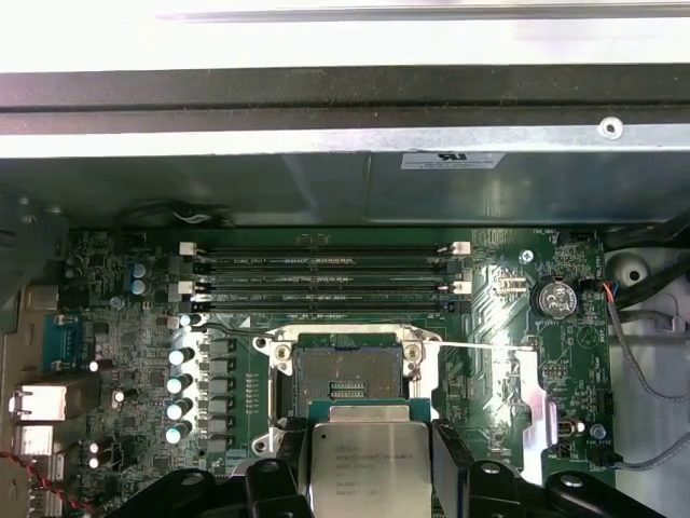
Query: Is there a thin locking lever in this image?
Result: yes
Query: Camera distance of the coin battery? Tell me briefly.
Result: It's roughly 9.0 inches from the lens.
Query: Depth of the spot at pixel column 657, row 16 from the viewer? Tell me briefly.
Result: The spot at pixel column 657, row 16 sits about 10.3 inches away.
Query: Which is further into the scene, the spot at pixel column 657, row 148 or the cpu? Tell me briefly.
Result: It's the cpu.
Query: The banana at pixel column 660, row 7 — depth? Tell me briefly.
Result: I can't see the banana here.
